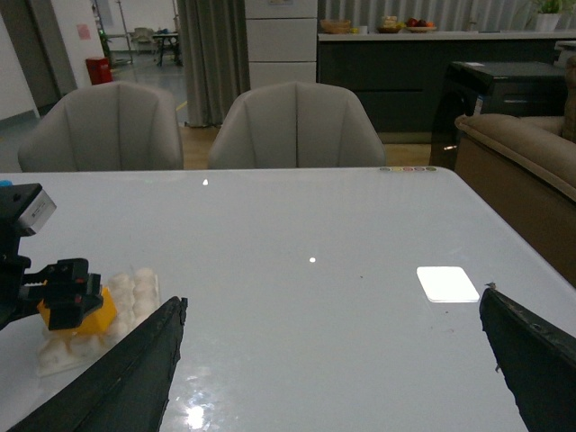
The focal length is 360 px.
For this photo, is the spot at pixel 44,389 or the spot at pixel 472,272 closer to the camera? The spot at pixel 44,389
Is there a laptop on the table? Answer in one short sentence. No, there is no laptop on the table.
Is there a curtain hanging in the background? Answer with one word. Yes
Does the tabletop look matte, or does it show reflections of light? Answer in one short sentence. The tabletop is glossy and shows reflections of light.
